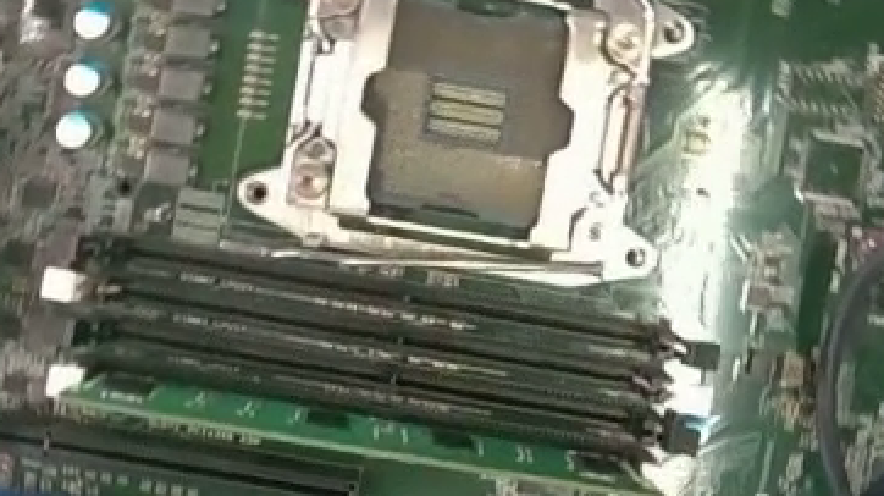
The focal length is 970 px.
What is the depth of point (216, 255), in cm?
23.7
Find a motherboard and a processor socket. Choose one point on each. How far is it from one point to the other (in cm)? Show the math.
Motherboard: pixel (391, 113), depth ≈ 23.8 cm
Processor socket: pixel (467, 106), depth ≈ 23.9 cm
Gap in the image plane ≈ 1.9 cm
Depth gap = 23.9 - 23.8 = 0.1 cm
Straight-line distance = √(gap in the image plane² + depth gap²) = √(1.9² + 0.1²) = 1.9 cm
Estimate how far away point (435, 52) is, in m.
0.238
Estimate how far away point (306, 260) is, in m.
0.240
